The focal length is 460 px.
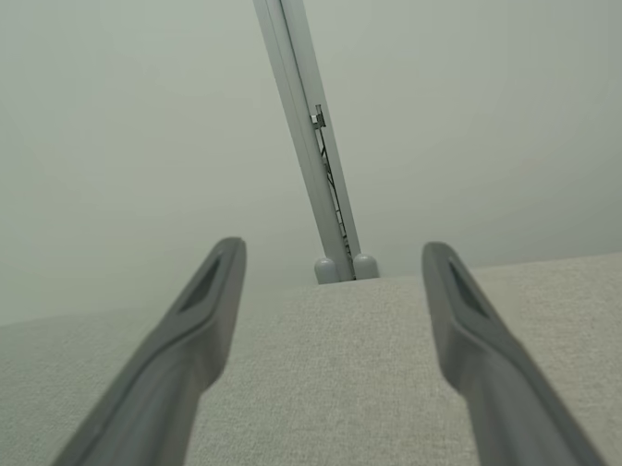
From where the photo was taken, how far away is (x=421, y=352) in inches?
13.03

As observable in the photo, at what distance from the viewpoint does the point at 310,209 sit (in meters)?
0.77

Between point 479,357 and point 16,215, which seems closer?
point 479,357

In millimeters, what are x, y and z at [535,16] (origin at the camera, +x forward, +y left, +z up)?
(564, -292, 283)

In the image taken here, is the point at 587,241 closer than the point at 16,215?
Yes

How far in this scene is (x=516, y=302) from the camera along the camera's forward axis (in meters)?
0.36

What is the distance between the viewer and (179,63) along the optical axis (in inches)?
28.35

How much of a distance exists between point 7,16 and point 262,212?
1.744 ft

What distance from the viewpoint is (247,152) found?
0.76 m

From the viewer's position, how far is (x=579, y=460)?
56 millimetres

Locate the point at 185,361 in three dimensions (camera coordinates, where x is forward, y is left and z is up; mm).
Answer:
(79, 21, -22)

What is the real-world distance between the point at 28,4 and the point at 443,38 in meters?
0.66

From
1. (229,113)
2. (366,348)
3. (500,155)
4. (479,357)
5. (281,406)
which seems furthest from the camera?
(229,113)

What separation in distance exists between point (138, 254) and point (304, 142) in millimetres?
423

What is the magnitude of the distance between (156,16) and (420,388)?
2.185 ft

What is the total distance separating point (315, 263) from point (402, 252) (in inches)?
6.13

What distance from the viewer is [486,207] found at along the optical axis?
2.272 ft

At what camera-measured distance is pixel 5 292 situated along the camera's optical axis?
42.06 inches

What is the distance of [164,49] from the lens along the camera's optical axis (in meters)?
0.72

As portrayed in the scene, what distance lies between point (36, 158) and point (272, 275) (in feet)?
1.63

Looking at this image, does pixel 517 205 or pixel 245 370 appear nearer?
pixel 245 370

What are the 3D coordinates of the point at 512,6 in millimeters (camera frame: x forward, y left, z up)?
(566, -262, 295)

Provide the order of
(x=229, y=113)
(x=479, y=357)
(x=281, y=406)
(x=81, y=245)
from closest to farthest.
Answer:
(x=479, y=357), (x=281, y=406), (x=229, y=113), (x=81, y=245)
